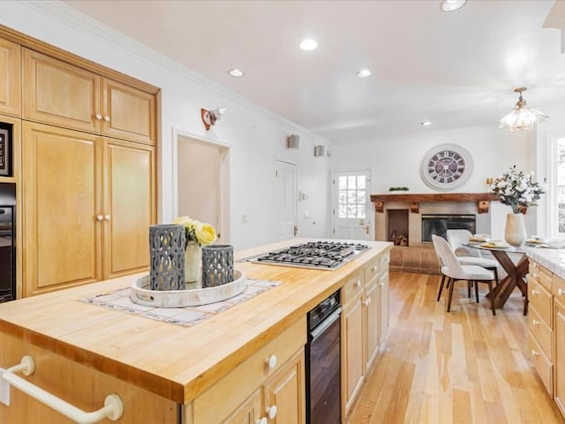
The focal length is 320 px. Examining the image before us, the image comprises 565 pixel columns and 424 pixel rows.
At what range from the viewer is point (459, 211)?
5562 millimetres

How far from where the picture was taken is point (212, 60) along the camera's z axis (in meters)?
2.99

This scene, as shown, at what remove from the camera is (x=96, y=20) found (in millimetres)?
2342

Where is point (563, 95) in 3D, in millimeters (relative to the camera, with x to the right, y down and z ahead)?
(3518, -1453, 3896)

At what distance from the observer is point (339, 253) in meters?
2.08

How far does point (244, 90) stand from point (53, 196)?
2324mm

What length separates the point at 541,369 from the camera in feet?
6.65

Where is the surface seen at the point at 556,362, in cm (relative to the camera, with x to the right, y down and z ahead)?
(156, 86, 178)

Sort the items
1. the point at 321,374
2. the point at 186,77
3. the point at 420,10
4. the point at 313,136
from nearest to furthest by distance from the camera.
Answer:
the point at 321,374, the point at 420,10, the point at 186,77, the point at 313,136

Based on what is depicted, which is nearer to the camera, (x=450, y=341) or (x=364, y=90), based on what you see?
(x=450, y=341)

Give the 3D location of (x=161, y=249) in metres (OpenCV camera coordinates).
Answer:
(-0.43, 0.13, 1.14)

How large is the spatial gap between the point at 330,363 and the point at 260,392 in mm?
621

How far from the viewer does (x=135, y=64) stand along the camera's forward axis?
273 cm

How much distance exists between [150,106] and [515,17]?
9.85 feet

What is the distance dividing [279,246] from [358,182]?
4352 millimetres

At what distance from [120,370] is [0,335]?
70cm

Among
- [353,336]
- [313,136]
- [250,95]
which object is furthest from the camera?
[313,136]

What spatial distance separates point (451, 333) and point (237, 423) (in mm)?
2854

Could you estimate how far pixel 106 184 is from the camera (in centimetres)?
254

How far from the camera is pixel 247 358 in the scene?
0.86m

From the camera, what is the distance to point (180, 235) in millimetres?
1161

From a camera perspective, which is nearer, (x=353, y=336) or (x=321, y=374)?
(x=321, y=374)

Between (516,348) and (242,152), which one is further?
(242,152)
